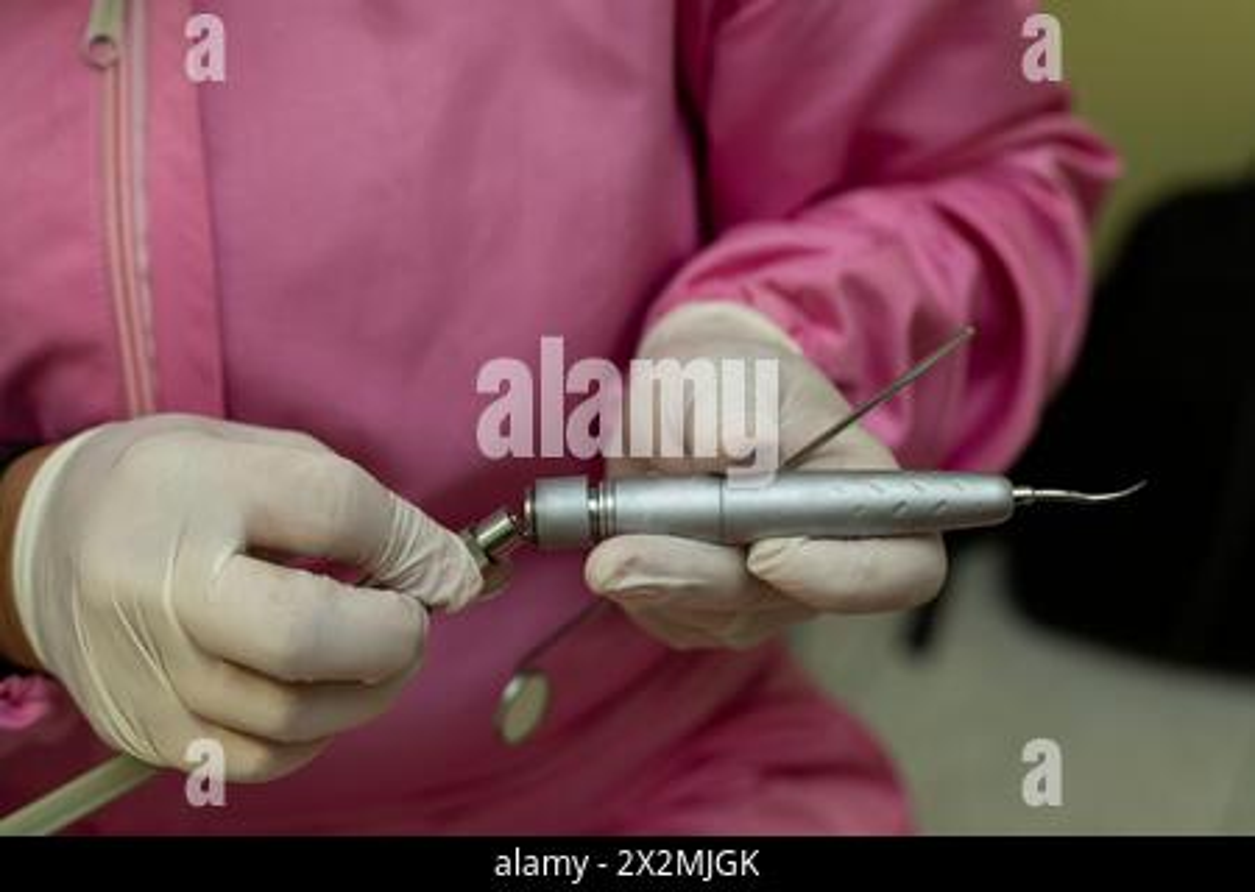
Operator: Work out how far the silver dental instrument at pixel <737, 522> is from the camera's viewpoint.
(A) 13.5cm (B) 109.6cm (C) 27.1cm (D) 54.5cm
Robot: D
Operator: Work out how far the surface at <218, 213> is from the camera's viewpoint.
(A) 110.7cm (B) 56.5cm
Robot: B
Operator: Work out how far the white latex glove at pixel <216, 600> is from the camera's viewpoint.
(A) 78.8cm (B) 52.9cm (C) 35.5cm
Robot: B
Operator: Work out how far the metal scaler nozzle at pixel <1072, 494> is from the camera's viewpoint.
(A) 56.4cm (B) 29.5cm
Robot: A
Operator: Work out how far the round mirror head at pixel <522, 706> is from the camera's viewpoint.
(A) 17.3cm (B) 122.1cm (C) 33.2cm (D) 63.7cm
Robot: D
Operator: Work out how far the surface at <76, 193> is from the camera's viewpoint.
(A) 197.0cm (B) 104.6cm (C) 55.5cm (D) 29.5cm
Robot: C
